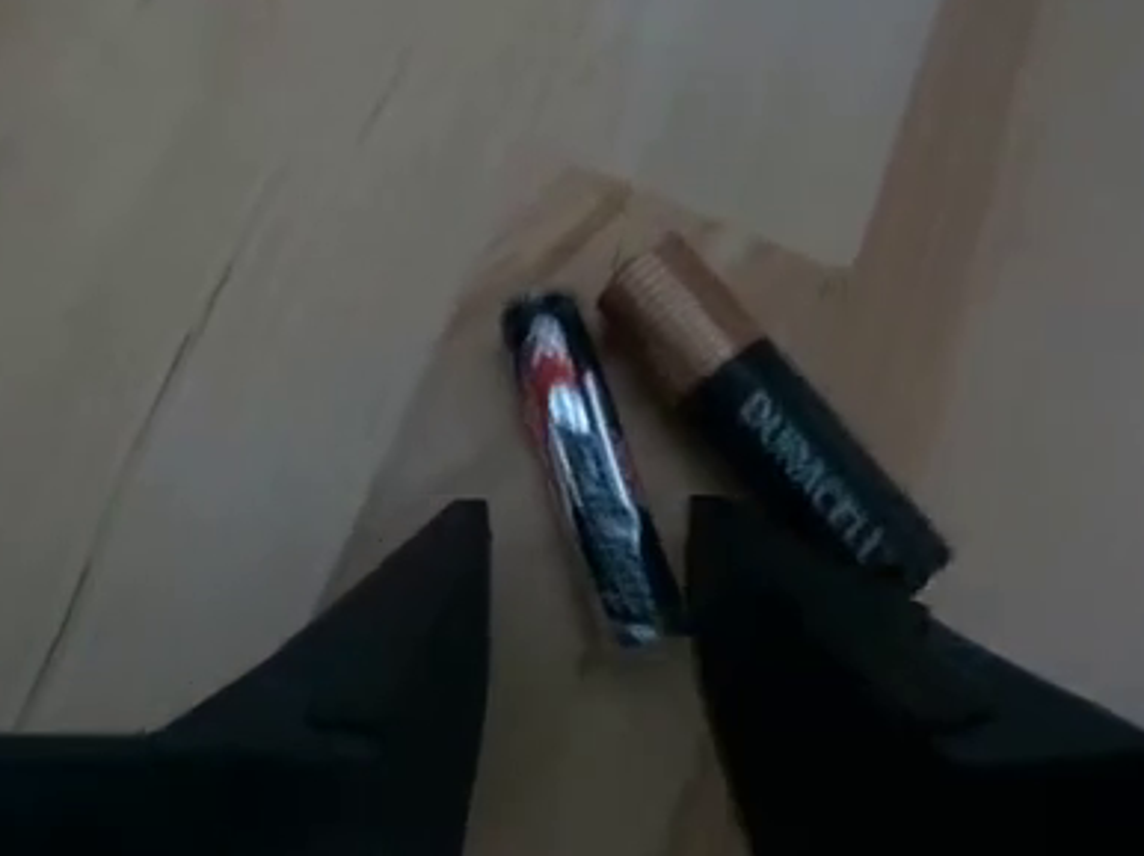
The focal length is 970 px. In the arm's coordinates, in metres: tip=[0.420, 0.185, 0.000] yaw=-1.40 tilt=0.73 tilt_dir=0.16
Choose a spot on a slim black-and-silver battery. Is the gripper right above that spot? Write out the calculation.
Slim black-and-silver battery: pixel (588, 466)
Where the gripper would land: (578, 534)
Gap right in the image: about 0.001 m
Gap up in the image: about 0.008 m
Image right, in the arm's axes = (cos(yaw), sin(yaw)) = (cos(-1.40), sin(-1.40)) = (0.170, -0.985)
Image up, in the arm's axes = (-sin(yaw), cos(yaw)) = (0.985, 0.170)
Move = gap right * image right + gap up * image up = 0.001 * (0.170, -0.985) + 0.008 * (0.985, 0.170) = (0.008, 0.000) m
Goal = tip + move = (0.420, 0.185) + (0.008, 0.000) = (0.428, 0.185) m
Distance to move = sqrt(0.008^2 + 0.000^2) = 0.008 m
Lined up (within 0.02 m)? 0.008 < 0.02, so yes
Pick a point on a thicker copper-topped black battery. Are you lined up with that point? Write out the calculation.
Thicker copper-topped black battery: pixel (775, 448)
Where the gripper would land: (578, 534)
Gap right in the image: about 0.022 m
Gap up in the image: about 0.009 m
Image right, in the arm's axes = (cos(yaw), sin(yaw)) = (cos(-1.40), sin(-1.40)) = (0.170, -0.985)
Image up, in the arm's axes = (-sin(yaw), cos(yaw)) = (0.985, 0.170)
Move = gap right * image right + gap up * image up = 0.022 * (0.170, -0.985) + 0.009 * (0.985, 0.170) = (0.013, -0.020) m
Goal = tip + move = (0.420, 0.185) + (0.013, -0.020) = (0.433, 0.165) m
Distance to move = sqrt(0.013^2 + (-0.020)^2) = 0.024 m
Lined up (within 0.02 m)? 0.024 >= 0.02, so no
